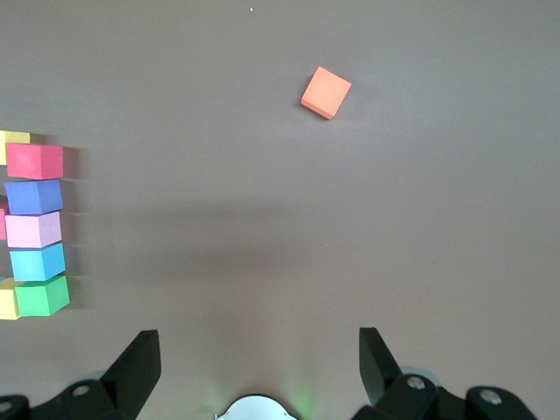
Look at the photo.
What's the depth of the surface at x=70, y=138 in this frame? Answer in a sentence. The surface at x=70, y=138 is at a depth of 64.8 cm.
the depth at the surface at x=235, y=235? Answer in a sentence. Judging by eye, the surface at x=235, y=235 is 67.0 cm from the camera.
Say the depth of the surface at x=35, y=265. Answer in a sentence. The surface at x=35, y=265 appears at a camera distance of 63.1 cm.
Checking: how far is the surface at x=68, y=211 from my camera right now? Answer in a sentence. The distance from the camera to the surface at x=68, y=211 is 67.4 cm.
